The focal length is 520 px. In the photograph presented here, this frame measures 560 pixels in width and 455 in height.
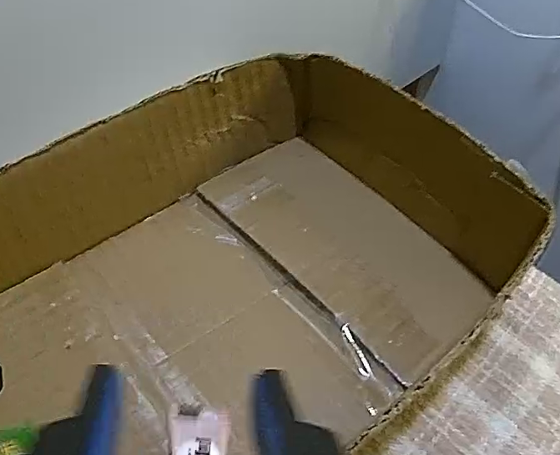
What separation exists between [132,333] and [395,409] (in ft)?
0.413

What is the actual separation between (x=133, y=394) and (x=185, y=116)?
0.455 ft

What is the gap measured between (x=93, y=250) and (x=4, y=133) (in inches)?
3.52

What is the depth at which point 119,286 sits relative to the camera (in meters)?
0.235

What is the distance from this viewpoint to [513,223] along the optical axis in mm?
218

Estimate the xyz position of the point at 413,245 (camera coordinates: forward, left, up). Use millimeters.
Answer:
(260, -69, -8)

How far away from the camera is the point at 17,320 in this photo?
0.705ft

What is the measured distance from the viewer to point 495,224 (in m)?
0.229

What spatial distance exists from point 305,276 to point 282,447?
0.512 feet

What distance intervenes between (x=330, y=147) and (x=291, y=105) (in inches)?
1.32

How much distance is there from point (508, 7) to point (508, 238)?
46.4 centimetres

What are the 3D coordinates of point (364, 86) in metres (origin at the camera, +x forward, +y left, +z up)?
(0.262, -0.046, 0.073)

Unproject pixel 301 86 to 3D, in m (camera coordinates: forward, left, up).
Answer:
(0.289, -0.014, 0.081)

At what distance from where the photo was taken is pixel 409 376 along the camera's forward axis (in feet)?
0.683

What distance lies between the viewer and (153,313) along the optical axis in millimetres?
226

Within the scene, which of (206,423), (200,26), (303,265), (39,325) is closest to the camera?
(206,423)

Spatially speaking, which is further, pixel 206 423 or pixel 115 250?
pixel 115 250

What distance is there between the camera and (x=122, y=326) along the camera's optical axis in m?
0.220

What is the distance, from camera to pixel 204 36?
33.8cm

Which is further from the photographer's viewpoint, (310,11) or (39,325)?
(310,11)

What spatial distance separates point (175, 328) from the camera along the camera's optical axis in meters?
0.222

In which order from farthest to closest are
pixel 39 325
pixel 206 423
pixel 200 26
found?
pixel 200 26 → pixel 39 325 → pixel 206 423

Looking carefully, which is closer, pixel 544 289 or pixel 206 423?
pixel 206 423
